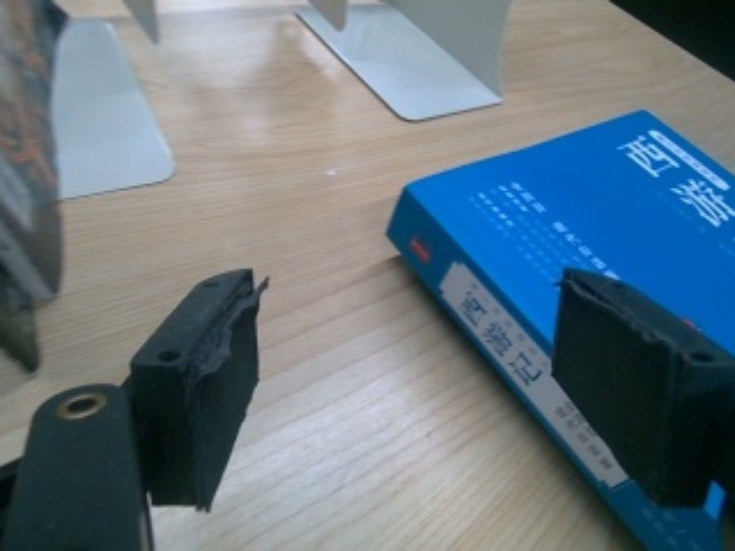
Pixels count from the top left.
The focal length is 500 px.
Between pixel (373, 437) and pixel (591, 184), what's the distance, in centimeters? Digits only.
14.2
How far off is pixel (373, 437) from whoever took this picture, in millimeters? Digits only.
168
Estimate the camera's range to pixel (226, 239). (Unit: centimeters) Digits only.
20.4
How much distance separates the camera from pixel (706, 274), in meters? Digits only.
0.197
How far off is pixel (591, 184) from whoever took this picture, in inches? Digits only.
8.5
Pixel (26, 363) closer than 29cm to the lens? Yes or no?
Yes
